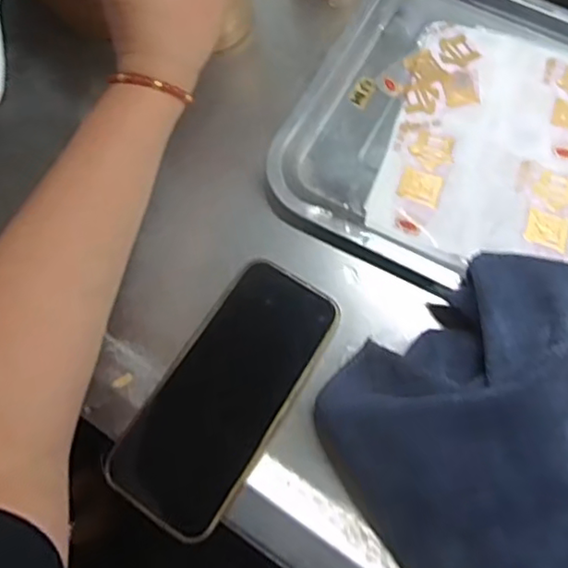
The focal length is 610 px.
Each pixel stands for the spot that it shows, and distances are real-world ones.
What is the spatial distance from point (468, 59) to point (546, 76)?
0.215ft

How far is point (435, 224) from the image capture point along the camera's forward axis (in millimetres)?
435

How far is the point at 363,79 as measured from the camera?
470 mm

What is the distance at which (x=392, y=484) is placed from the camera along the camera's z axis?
0.374 metres

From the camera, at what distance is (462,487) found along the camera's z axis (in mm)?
362

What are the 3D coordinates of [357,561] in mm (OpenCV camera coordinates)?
(47, 154, 396)

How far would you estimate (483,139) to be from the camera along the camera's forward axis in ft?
1.473

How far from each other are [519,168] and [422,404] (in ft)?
0.654

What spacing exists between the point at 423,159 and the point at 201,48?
0.181 metres

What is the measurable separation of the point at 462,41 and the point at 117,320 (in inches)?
13.46

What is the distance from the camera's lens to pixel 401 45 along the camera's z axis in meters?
0.484

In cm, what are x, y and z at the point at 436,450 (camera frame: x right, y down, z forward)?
(8.7, 8.8, 36.0)

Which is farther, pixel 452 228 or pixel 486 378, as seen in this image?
pixel 452 228

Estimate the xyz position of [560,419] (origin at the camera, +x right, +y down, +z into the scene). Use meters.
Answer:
(0.160, 0.075, 0.360)

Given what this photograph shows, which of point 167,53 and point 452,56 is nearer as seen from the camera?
point 167,53

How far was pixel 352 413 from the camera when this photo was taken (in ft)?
1.245

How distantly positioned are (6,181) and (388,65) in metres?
0.315

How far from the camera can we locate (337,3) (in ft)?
1.621

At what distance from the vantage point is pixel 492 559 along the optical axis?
0.372m

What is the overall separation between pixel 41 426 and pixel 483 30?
418 mm

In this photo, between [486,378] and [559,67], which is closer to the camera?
[486,378]
